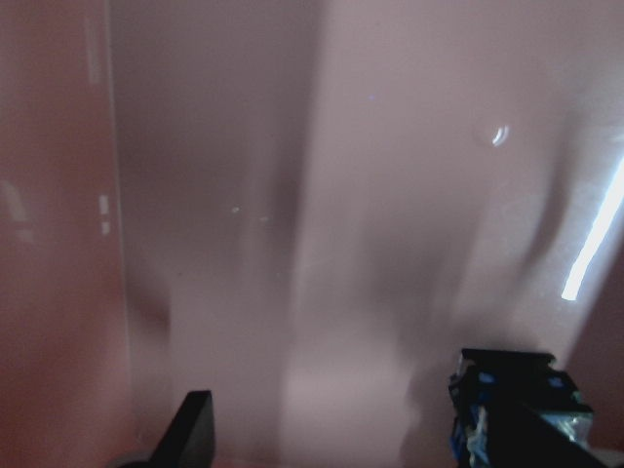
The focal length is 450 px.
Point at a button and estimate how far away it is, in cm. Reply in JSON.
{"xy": [523, 406], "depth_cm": 12.7}
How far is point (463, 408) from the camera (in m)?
0.154
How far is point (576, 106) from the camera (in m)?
0.125
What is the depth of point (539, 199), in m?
0.137
